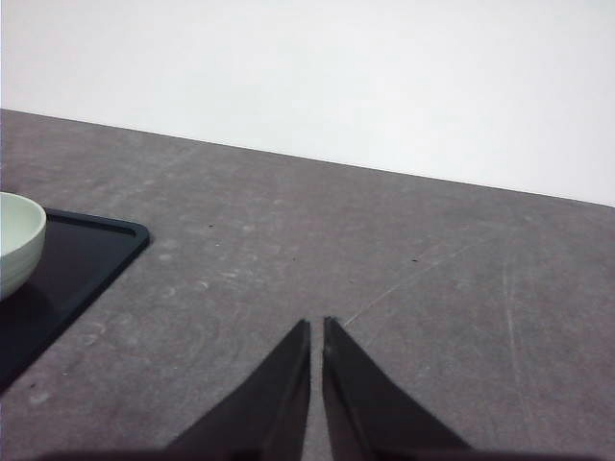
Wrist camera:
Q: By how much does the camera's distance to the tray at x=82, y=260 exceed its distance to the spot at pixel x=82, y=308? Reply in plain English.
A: That's about 5.3 centimetres.
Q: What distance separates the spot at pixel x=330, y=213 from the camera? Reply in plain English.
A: The camera is 54.7 centimetres from the spot at pixel x=330, y=213.
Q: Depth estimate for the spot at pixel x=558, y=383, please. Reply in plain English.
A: 33.0 centimetres, roughly.
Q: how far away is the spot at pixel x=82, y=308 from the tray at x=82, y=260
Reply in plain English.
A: Looks like 6.9 centimetres.
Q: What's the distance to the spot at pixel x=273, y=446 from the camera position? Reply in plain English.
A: Around 6.9 centimetres.
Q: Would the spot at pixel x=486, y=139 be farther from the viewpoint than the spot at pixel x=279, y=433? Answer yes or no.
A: yes
